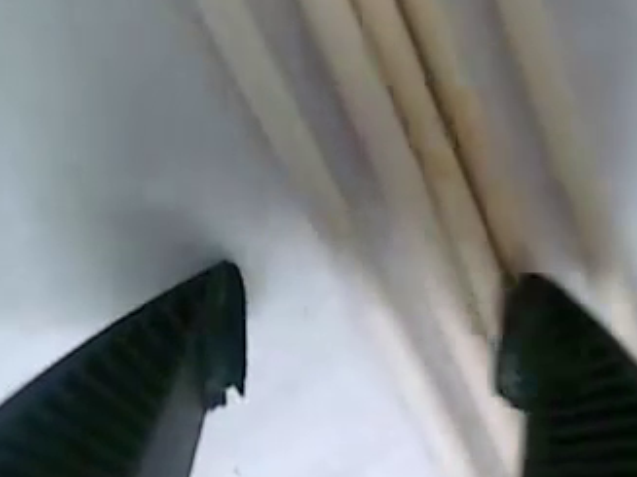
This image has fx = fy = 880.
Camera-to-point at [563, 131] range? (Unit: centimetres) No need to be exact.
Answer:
12 centimeters.
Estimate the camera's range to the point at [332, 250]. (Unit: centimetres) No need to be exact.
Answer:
12 centimeters.
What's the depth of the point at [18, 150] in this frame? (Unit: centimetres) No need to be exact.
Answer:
11 centimeters.
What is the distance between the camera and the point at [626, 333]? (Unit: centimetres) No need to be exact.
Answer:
14 centimeters.
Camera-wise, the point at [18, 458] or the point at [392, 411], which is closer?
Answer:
The point at [18, 458].
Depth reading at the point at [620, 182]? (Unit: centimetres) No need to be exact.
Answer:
13 centimeters.
